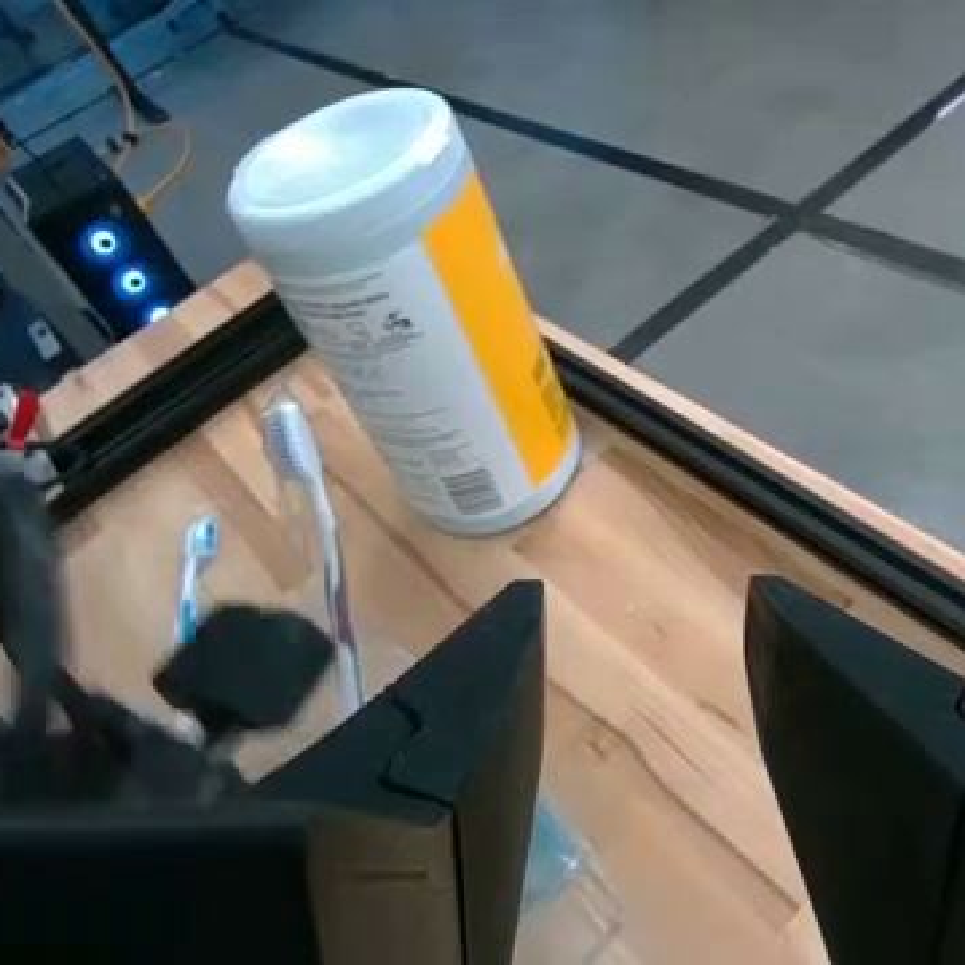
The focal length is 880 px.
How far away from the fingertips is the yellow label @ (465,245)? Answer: 300 mm
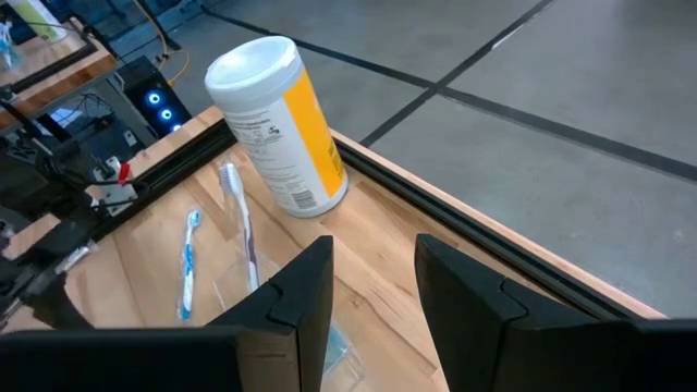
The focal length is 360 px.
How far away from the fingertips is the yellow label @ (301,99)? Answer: 300 mm
